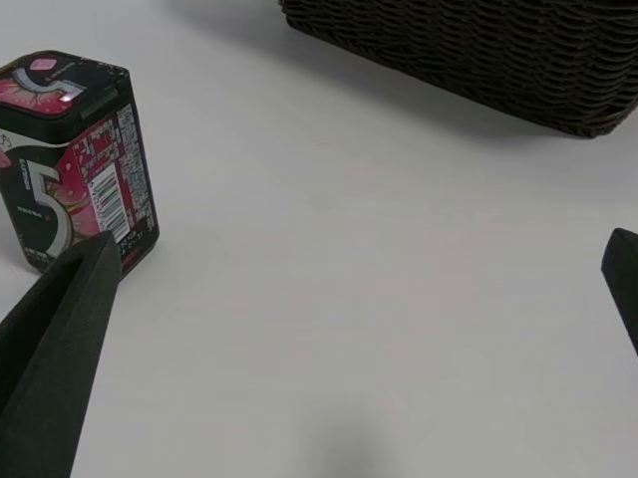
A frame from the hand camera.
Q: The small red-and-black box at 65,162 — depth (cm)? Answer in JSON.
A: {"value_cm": 20.9}
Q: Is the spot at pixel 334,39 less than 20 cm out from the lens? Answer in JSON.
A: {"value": false}
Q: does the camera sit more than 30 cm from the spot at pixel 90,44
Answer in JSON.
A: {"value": true}
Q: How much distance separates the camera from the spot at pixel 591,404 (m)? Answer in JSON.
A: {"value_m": 0.216}
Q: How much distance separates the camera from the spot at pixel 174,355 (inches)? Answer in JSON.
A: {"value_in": 9.1}
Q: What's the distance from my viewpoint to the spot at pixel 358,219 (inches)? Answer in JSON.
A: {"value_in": 11.6}
